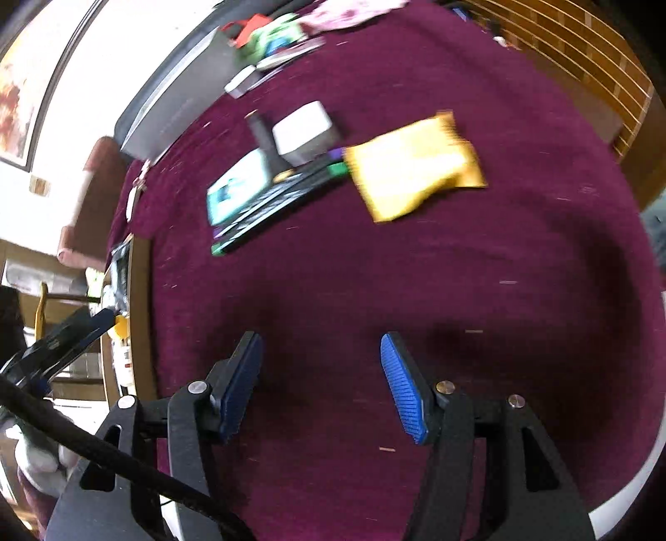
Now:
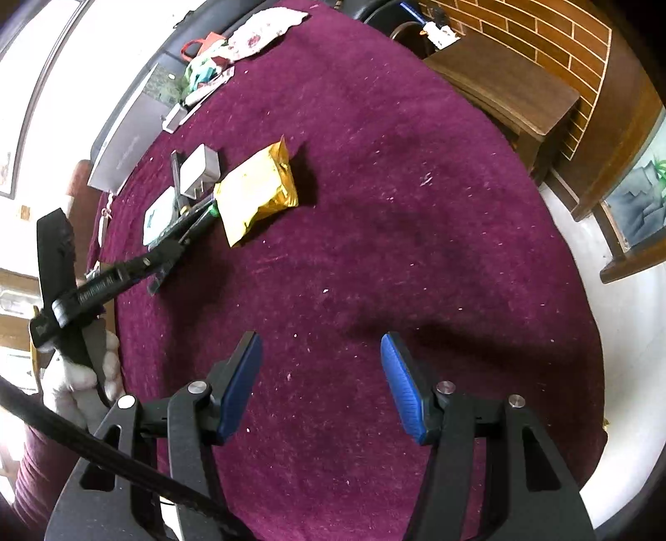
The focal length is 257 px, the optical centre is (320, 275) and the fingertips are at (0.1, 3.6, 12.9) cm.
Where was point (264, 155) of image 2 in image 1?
[436, 124]
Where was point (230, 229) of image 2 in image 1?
[378, 199]
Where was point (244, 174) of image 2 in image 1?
[404, 141]
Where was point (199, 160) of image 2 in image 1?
[316, 118]
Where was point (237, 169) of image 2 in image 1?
[388, 134]
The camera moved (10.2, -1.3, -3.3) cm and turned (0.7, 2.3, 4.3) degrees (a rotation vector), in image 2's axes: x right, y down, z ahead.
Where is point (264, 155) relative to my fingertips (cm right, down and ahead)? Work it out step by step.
Match in image 1: (436, 124)
Lens distortion: too large to triangulate
Depth by eye ≈ 16.9 cm
Right of the camera ≈ -4.1 cm
Down from the camera ≈ -8.7 cm
From the fingertips = (right, down, depth) − fingertips = (-4.1, -8.7, 16.9) − (0.1, 3.6, 12.9) = (-4.2, -12.3, 4.0) cm
Would the fingertips close on that exact spot? no
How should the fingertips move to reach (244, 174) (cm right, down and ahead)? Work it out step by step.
Match in image 1: (404, 141)
Lens distortion: too large to triangulate
Depth by eye ≈ 17.8 cm
Right of the camera ≈ -5.7 cm
Down from the camera ≈ -7.6 cm
From the fingertips = (right, down, depth) − fingertips = (-5.7, -7.6, 17.8) − (0.1, 3.6, 12.9) = (-5.8, -11.2, 4.9) cm
Would the fingertips close on that exact spot? no
